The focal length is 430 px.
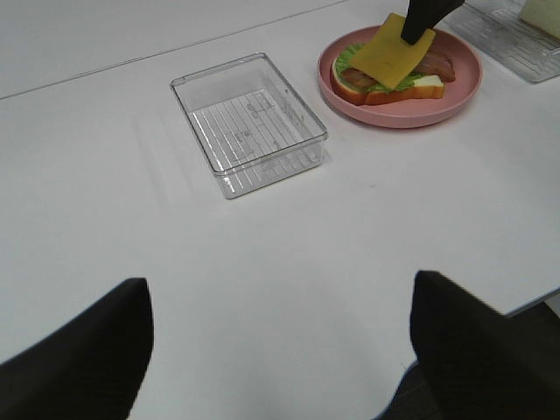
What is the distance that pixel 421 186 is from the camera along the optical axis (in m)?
0.470

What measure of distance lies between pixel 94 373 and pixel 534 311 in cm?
41.5

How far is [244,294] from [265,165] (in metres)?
0.141

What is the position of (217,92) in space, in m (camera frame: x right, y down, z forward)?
(-0.083, -0.134, 0.585)

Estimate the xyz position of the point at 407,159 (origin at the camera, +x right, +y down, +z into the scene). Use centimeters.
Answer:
(14.8, -3.6, 49.8)

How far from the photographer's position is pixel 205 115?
58.1cm

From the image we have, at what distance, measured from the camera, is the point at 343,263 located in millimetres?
413

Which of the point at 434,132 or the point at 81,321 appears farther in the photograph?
the point at 434,132

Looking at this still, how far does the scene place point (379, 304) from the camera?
383mm

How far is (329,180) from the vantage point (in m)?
0.486

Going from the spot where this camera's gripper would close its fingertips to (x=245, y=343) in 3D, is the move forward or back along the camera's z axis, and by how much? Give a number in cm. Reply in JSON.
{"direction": "forward", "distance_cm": 24.8}

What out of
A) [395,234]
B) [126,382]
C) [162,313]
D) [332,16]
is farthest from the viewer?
[332,16]

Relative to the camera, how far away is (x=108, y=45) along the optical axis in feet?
2.357

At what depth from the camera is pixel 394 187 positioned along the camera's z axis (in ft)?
1.548

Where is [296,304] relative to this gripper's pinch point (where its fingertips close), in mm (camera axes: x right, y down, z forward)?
(16, 71, 268)

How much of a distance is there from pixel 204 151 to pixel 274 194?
0.091 m

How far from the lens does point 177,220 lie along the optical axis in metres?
0.463

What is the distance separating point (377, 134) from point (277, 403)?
327 mm

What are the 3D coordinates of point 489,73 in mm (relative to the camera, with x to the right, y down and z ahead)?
(287, -159, 593)

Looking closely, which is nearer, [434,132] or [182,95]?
[434,132]

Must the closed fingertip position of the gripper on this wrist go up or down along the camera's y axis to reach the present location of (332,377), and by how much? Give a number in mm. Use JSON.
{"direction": "down", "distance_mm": 117}

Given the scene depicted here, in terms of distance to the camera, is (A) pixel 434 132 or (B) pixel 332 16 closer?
(A) pixel 434 132

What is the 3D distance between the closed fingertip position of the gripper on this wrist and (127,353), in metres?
0.040

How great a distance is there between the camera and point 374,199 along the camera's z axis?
0.463 m

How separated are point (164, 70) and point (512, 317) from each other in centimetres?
55.2

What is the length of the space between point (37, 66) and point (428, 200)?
0.624 m

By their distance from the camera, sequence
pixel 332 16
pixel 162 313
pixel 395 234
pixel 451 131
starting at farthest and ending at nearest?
pixel 332 16 → pixel 451 131 → pixel 395 234 → pixel 162 313
